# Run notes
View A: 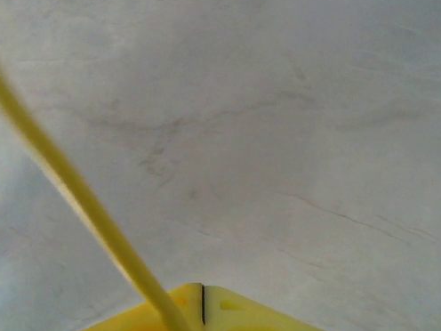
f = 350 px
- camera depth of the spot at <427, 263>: 173 mm.
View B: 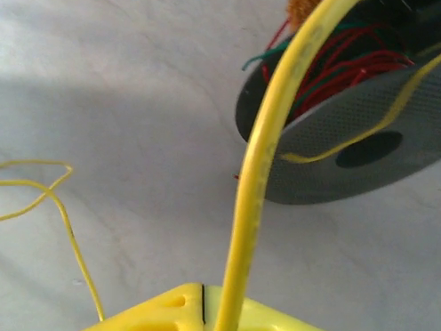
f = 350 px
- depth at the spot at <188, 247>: 332 mm.
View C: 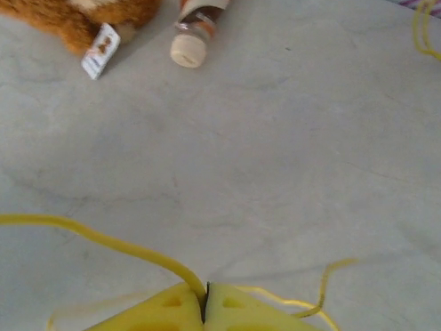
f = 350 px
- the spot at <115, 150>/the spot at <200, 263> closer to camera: The spot at <200, 263>.
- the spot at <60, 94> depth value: 372 mm.
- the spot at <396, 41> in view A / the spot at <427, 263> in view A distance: 117 mm.
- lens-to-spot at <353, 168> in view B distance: 301 mm.
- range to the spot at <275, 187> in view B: 305 mm.
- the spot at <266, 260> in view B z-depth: 349 mm.
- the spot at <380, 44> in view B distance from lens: 243 mm.
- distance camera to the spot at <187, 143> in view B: 388 mm.
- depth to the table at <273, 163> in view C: 298 mm.
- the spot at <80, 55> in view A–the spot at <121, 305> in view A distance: 212 mm.
